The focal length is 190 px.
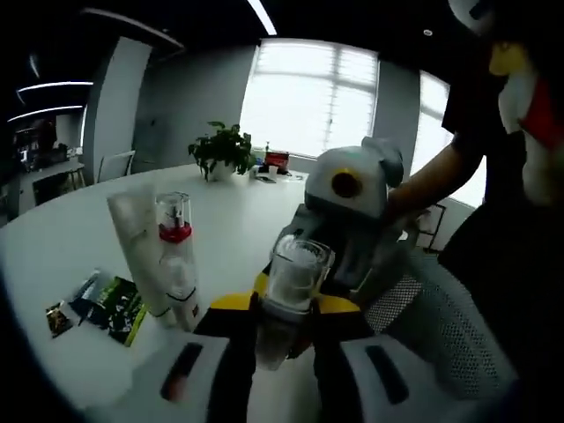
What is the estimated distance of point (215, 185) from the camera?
2.924ft

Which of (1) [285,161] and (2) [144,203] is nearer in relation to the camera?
(2) [144,203]

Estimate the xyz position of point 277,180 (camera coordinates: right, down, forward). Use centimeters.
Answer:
(-6.0, -21.5, 129.4)

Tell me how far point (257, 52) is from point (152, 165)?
259.7 centimetres

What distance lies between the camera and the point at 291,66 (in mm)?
2027

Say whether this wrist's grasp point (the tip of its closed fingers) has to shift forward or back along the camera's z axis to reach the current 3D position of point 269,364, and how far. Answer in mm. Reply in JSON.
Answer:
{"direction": "back", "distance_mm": 24}

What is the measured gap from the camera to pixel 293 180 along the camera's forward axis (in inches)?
55.17

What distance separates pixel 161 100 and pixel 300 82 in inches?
94.86

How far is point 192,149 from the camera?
898 mm

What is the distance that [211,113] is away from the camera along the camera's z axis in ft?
7.63

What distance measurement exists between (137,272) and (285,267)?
159 mm

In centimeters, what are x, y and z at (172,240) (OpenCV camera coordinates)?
(-12.7, 3.3, 17.9)

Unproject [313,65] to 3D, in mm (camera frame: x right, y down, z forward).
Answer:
(380, -2008, 1976)

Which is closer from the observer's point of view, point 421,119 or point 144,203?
point 144,203

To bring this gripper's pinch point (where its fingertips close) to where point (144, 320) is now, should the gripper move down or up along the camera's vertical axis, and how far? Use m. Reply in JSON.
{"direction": "down", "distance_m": 0.103}

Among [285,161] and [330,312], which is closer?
[330,312]

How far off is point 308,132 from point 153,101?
113.95 inches

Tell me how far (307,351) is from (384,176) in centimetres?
22.7

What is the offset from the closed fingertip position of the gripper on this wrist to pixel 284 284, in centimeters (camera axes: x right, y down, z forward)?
(0.2, -1.2, -3.3)

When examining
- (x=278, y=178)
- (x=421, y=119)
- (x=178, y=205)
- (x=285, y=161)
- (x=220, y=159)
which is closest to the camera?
(x=178, y=205)

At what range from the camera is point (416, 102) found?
71.61 inches

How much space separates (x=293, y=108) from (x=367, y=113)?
1.01m

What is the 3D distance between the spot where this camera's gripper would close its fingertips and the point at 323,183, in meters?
0.09

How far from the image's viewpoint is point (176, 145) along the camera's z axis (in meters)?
2.52

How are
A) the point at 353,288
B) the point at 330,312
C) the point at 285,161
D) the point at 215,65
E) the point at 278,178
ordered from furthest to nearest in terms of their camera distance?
the point at 215,65, the point at 285,161, the point at 278,178, the point at 353,288, the point at 330,312

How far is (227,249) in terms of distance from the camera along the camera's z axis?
395mm

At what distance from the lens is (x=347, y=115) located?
2.13 meters
